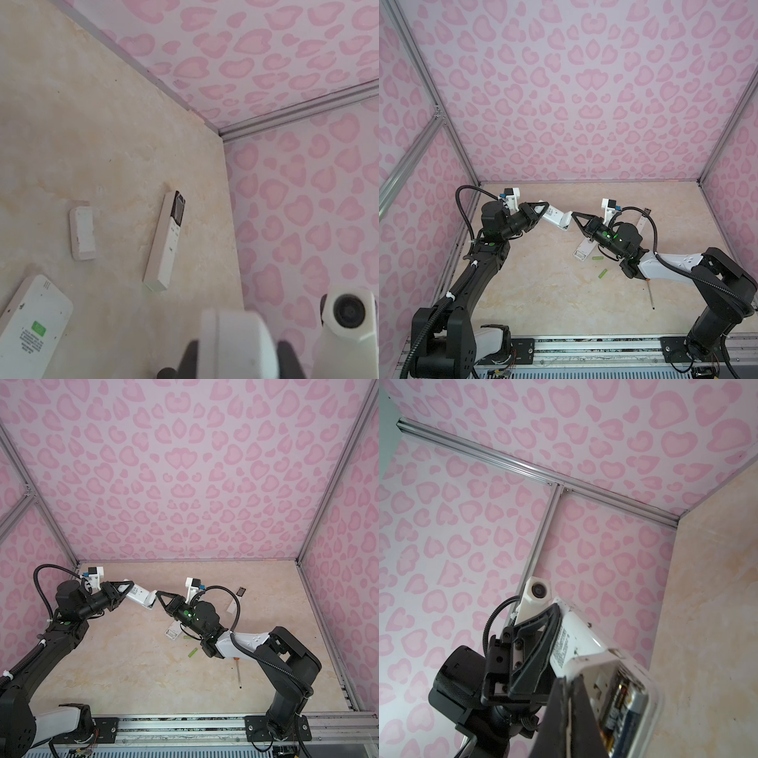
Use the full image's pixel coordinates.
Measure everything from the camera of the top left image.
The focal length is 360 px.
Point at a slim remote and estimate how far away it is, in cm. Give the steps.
Position in the image: (164, 241)
Endpoints: (154, 290), (178, 192)
Size in the image = √((178 - 154)² + (290 - 192)²) = 101 px
Real size ≈ 15.1 cm
Distance from the camera = focal length × real size / size in the image = 360 × 15.1 / 101 = 53.8 cm
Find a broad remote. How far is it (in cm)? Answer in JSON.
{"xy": [3, 370], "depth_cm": 28.2}
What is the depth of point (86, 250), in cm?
41.0
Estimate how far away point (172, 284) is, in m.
0.56
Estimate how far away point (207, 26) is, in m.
0.61
